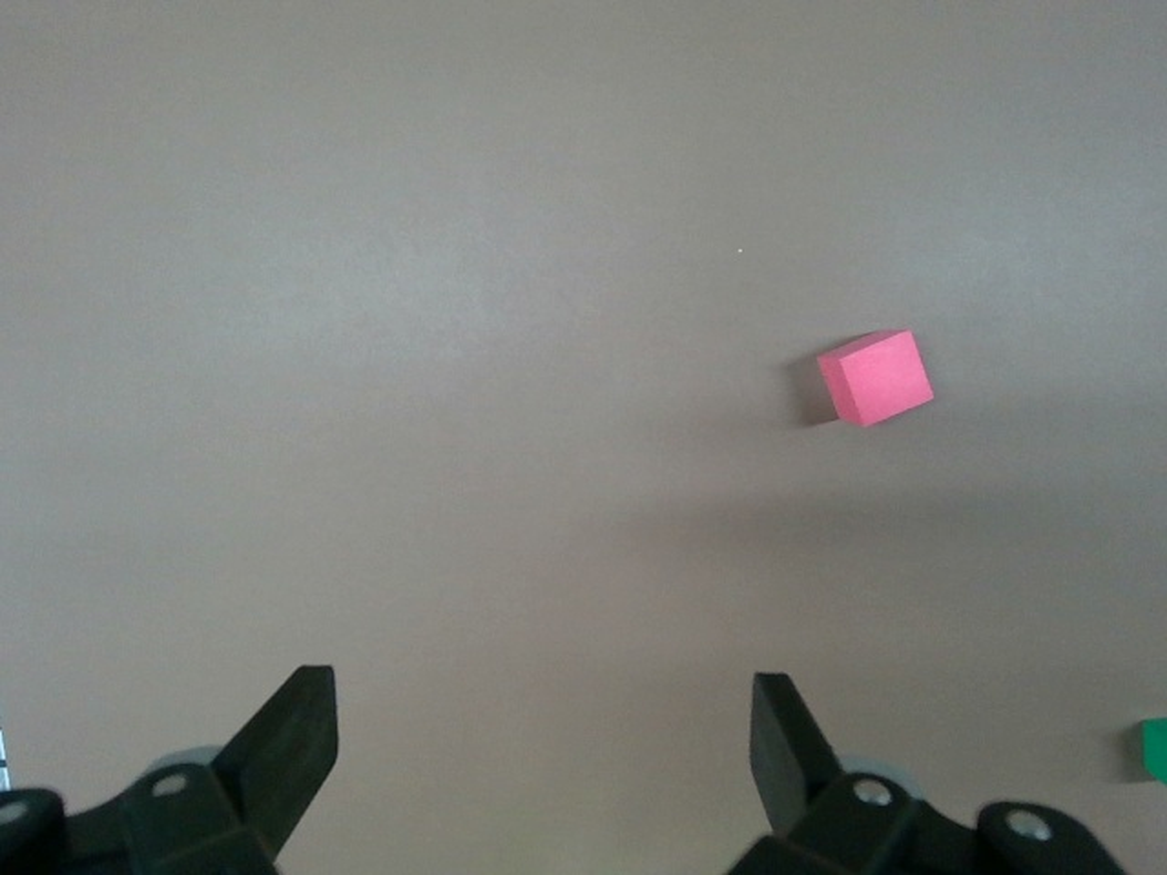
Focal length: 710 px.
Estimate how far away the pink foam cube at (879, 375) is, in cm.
53.1
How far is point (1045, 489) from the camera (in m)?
0.624
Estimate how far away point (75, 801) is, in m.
0.696
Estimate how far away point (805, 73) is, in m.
0.581
